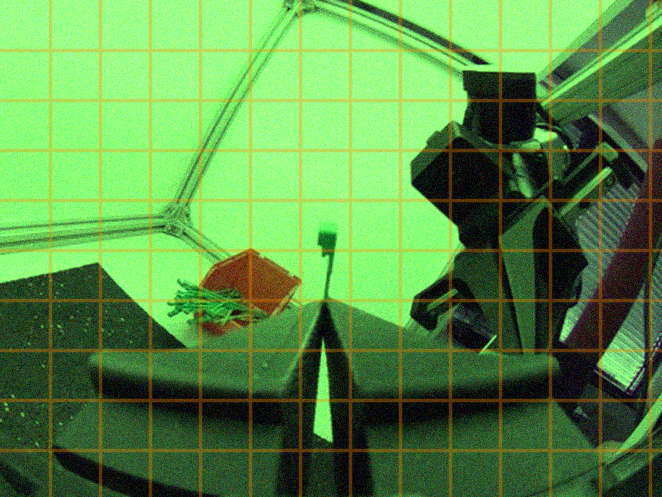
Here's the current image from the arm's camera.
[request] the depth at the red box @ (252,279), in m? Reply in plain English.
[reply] It's roughly 0.745 m from the lens.
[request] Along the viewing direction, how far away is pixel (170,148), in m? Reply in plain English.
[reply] I'd estimate 0.729 m.
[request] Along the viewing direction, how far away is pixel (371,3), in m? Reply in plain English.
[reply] Pixel (371,3) sits about 0.658 m away.
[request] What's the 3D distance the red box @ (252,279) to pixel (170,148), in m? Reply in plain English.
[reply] Around 0.382 m.
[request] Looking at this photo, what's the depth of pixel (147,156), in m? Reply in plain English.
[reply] Roughly 0.668 m.
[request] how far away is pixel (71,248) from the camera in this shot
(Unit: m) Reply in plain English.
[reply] Roughly 0.509 m from the viewpoint.
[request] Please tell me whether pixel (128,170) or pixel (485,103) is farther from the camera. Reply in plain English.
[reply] Pixel (128,170) is the farther one.
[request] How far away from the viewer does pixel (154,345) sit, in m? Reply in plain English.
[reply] Close to 0.449 m.
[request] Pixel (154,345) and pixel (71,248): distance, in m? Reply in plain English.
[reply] Looks like 0.285 m.
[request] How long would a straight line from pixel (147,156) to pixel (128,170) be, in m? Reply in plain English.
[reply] 0.061 m or so.
